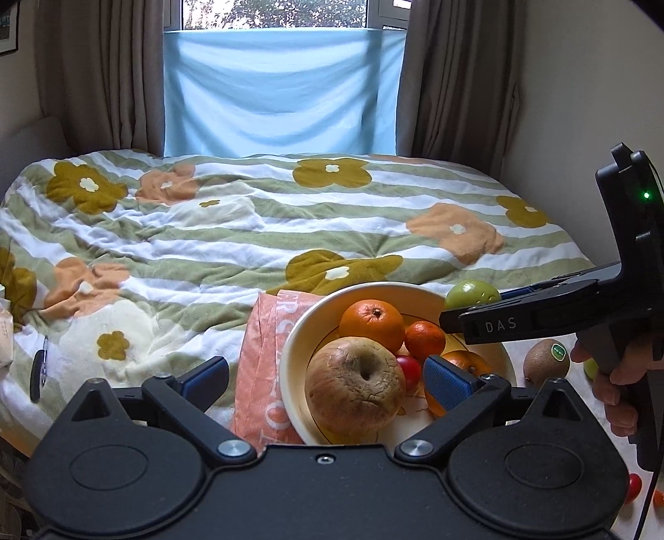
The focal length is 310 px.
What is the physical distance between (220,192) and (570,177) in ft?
4.213

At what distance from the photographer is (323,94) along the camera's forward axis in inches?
48.29

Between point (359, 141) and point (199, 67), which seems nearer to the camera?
point (199, 67)

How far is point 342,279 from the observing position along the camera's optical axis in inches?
23.93

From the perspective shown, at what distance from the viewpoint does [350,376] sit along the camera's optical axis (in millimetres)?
188

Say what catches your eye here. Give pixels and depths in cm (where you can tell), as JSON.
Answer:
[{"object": "wrinkled apple", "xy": [355, 390], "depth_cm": 18.2}, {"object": "bed", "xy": [249, 232], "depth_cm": 75.8}, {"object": "kiwi", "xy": [546, 362], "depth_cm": 23.6}, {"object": "bowl", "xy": [291, 357], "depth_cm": 24.1}, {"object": "small red fruit", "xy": [409, 367]}]

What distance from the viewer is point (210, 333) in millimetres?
517

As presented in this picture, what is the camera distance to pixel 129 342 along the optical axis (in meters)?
0.476

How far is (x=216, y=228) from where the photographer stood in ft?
2.511

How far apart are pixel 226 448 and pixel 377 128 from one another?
1.584m

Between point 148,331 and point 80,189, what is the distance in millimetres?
630

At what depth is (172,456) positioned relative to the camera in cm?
5.3

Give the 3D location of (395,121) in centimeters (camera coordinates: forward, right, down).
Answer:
(131.4, 34.0, -80.9)

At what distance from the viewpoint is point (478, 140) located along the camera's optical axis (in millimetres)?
1255

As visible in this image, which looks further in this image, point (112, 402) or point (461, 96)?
point (461, 96)

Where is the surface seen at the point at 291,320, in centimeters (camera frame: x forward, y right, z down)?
(29.6, -3.2, 3.1)

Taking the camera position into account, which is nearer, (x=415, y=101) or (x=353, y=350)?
(x=353, y=350)

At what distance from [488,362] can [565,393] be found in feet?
0.635
